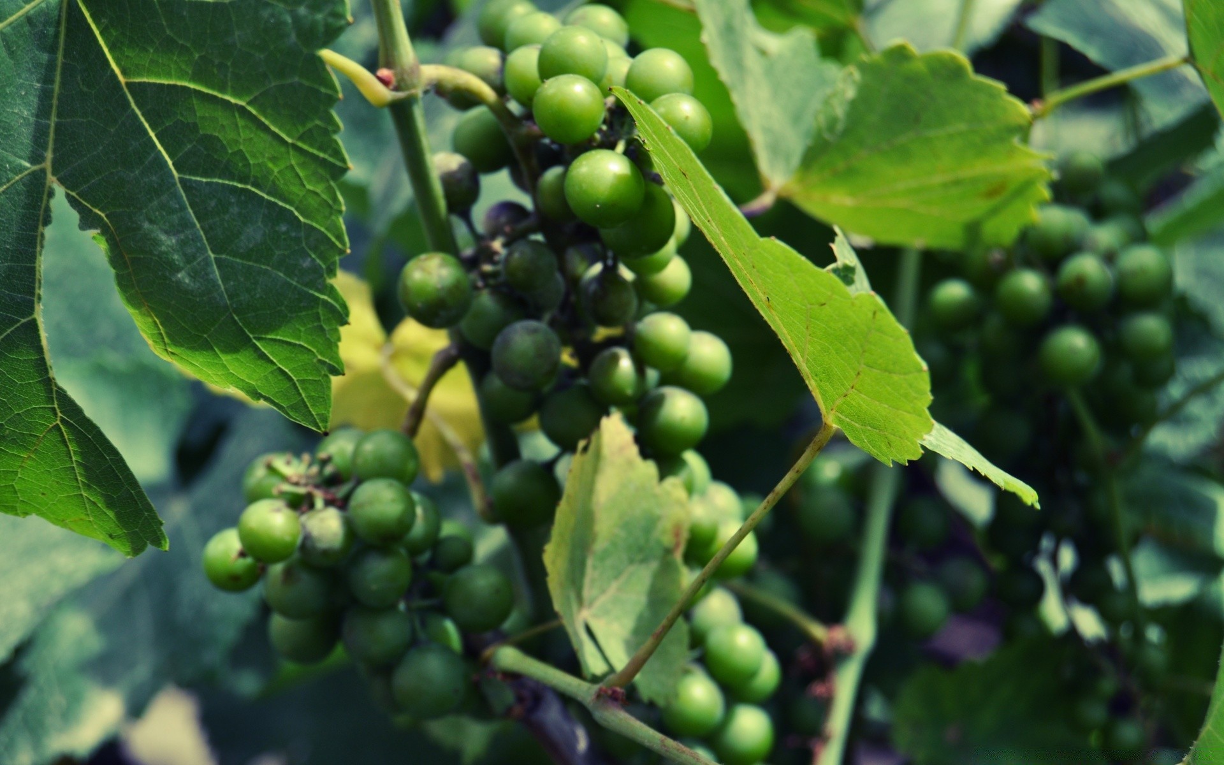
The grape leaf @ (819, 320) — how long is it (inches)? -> I'd say 3.4 inches.
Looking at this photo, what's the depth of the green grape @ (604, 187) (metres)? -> Maybe 0.235 metres.
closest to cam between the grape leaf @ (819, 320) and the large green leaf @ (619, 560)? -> The grape leaf, by the look of it.
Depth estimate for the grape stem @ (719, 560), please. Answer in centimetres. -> Roughly 24.4 centimetres from the viewpoint.
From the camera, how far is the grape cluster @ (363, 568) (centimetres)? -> Looks like 26.6 centimetres.
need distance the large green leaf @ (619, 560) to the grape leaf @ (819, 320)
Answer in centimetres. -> Around 6.7 centimetres.
